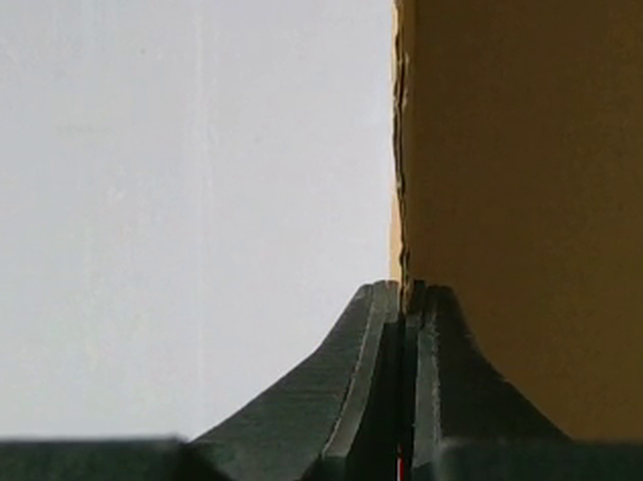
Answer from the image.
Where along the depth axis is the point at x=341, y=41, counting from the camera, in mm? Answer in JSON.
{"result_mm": 518}
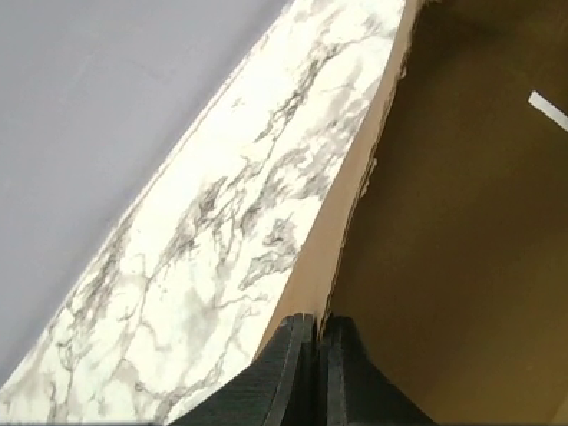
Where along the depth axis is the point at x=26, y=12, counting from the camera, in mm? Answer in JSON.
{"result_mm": 432}
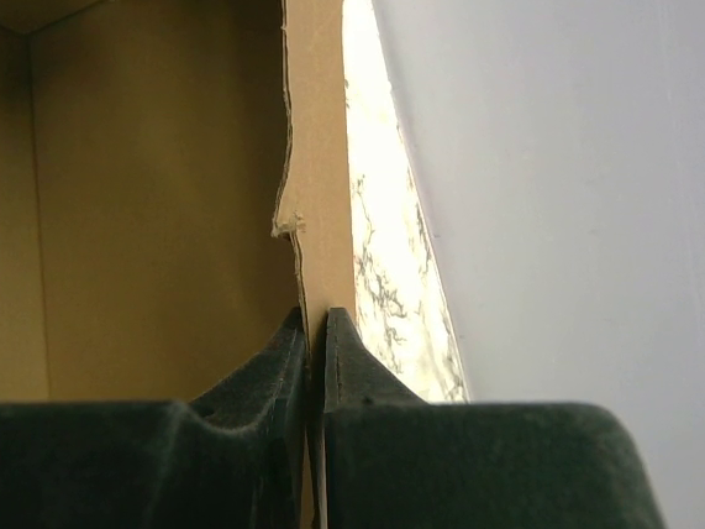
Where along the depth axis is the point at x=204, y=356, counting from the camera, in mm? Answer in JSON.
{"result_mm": 207}
